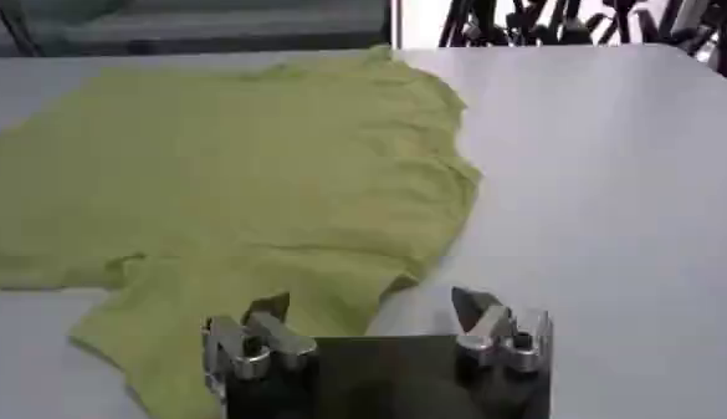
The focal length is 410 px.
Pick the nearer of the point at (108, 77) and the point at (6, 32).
the point at (108, 77)
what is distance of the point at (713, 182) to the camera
approx. 0.332 meters
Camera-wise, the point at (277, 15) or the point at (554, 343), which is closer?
the point at (554, 343)
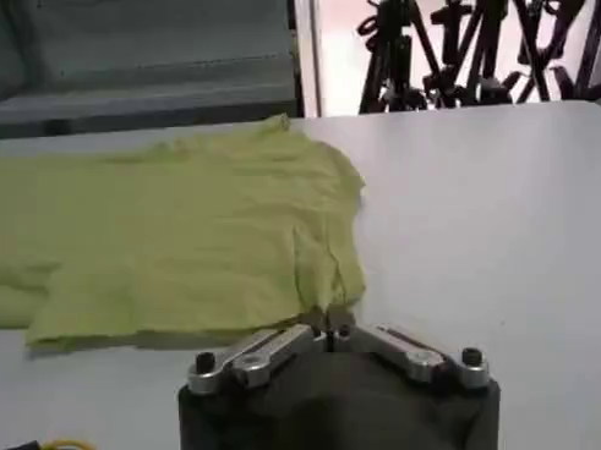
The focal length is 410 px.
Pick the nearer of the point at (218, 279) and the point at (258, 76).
the point at (218, 279)
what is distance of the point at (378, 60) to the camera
approx. 1.060 meters
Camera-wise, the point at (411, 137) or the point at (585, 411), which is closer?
the point at (585, 411)
